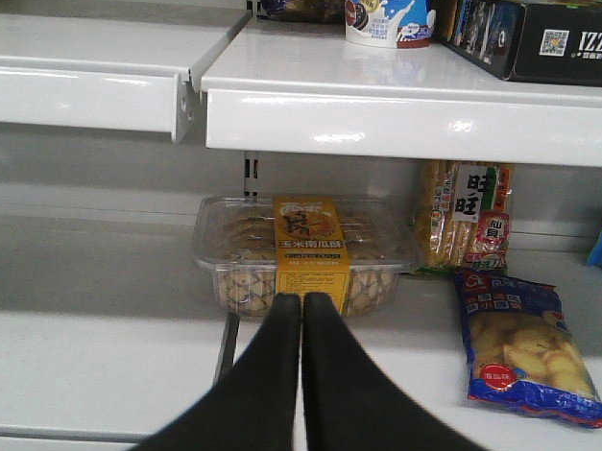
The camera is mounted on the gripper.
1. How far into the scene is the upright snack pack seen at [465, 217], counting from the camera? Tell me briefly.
0.586 metres, roughly.
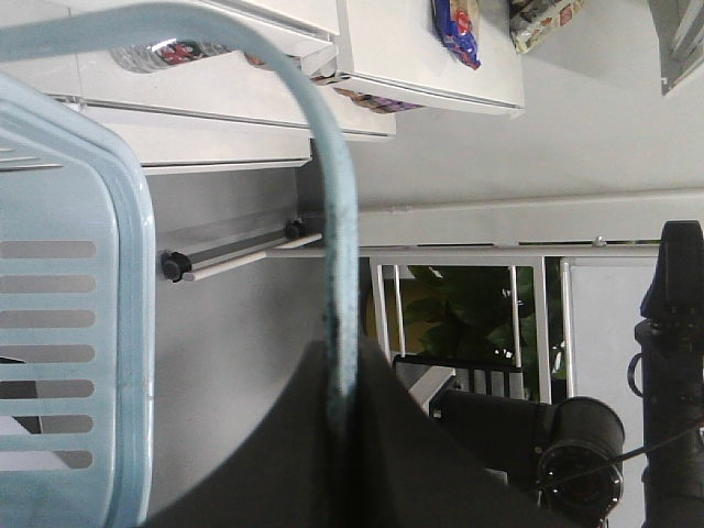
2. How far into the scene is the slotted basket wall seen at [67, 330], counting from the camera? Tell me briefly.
0.277 metres, roughly.
